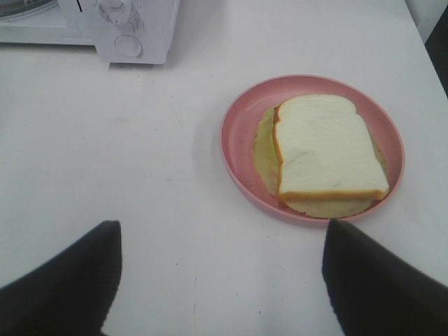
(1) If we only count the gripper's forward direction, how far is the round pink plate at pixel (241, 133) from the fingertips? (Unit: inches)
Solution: 12.2in along the approach axis.
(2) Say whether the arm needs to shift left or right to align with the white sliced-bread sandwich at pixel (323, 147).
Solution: Right, I think.
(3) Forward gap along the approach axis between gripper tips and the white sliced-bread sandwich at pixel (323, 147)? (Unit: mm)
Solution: The white sliced-bread sandwich at pixel (323, 147): 243mm.
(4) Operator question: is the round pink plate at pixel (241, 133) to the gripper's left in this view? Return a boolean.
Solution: False
